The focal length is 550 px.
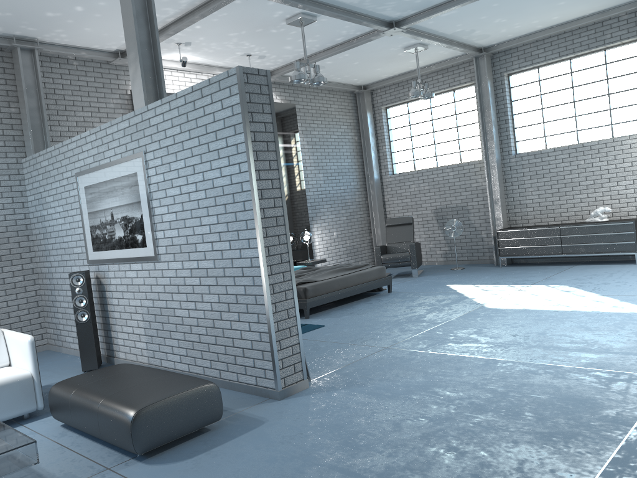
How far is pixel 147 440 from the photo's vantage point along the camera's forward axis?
10.9ft

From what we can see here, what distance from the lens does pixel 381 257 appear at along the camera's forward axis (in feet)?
33.3

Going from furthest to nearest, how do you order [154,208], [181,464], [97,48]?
[97,48], [154,208], [181,464]

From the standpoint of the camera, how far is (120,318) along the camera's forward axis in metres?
5.77

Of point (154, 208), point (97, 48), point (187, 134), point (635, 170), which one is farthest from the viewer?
point (635, 170)

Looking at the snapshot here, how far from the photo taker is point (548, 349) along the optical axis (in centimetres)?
463

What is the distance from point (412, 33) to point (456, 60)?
91.8 inches

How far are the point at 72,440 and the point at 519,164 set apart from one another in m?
8.72

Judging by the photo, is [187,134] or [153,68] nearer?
[187,134]

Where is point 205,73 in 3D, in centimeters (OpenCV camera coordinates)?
(-190, -279, 930)

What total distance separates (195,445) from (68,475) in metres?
0.74

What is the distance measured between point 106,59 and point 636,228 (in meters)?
8.29

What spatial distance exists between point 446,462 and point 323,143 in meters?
9.06

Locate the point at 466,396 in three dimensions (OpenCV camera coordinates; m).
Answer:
(1.02, 1.08, 3.78)

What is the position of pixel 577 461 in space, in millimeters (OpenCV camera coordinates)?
(1274, 1094, 2713)

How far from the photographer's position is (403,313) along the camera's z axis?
22.4ft

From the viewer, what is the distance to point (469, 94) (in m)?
10.8

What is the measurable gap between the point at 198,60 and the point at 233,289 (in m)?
5.62

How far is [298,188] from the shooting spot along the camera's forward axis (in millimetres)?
10543

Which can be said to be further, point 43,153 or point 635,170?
point 635,170

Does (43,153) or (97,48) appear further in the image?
(97,48)

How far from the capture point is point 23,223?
7.12m

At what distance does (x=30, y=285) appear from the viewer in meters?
7.14
